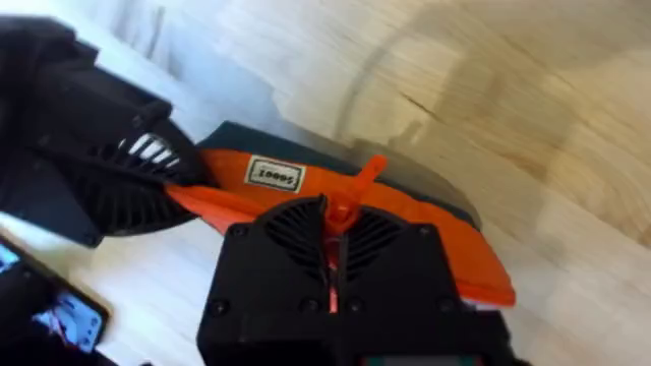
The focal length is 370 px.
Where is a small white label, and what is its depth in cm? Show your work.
Location: (277, 174)
Edges: (247, 168), (303, 179)
Apparent span = √((303 - 247)² + (179 - 168)²) = 57 px
True span ≈ 4.0 cm
Depth = focal length · true span / apparent span = 370 · 4.0 / 57 = 26.0 cm
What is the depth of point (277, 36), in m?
0.282
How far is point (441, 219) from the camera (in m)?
0.250
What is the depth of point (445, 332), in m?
0.101
